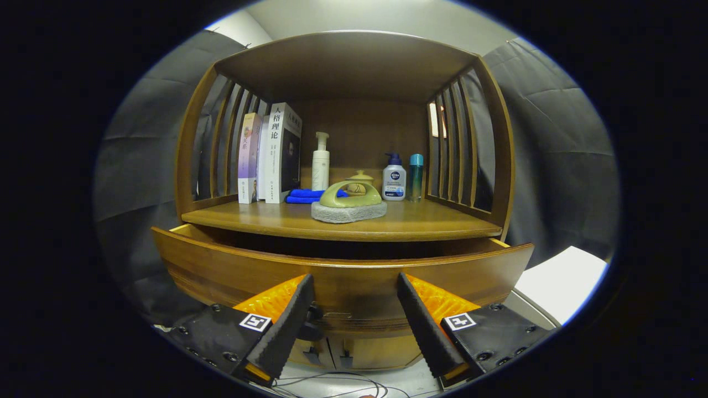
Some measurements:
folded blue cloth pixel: (305, 194)
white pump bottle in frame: Yes.
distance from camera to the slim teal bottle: 0.455 meters.
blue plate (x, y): Blue plate not found.
